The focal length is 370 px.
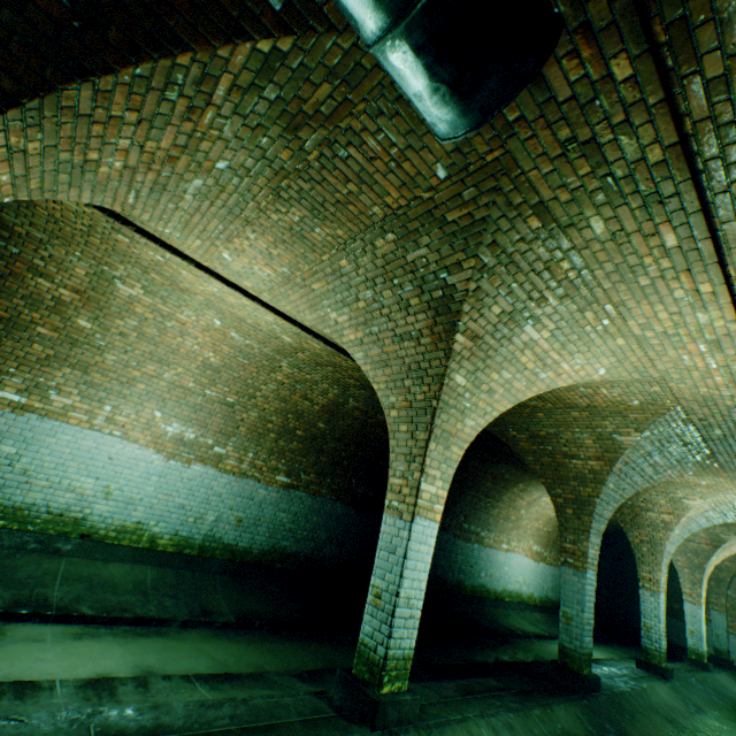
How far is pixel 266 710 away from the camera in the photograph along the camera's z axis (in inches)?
126

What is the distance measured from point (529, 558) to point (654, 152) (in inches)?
649

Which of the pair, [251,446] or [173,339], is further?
[251,446]

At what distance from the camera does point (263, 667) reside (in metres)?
5.05

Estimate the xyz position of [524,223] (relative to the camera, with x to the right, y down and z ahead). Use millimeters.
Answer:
(1341, -1233, 3145)

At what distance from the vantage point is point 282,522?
27.5 feet

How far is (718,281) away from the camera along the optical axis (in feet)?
10.2

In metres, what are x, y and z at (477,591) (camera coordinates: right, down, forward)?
(3.79, 7.73, 12.71)

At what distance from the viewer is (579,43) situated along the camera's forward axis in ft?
6.38

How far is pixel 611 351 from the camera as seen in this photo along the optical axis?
4.50 metres

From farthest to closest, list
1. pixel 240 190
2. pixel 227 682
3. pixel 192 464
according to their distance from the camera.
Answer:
pixel 192 464, pixel 227 682, pixel 240 190

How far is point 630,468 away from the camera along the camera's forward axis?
22.9 ft

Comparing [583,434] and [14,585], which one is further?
[583,434]

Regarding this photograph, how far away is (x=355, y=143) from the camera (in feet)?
9.59

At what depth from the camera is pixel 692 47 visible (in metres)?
1.91

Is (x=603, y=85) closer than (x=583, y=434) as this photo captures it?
Yes

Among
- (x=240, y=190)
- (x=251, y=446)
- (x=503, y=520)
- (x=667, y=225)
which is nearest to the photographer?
(x=667, y=225)

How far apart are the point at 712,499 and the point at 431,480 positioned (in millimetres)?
9118

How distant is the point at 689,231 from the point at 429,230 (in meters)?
1.98

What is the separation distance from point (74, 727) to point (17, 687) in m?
1.38

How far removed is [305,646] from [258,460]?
3.56 m

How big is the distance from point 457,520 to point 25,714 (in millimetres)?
11553

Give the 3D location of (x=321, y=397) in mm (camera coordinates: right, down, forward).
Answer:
(-1066, 671, 8422)
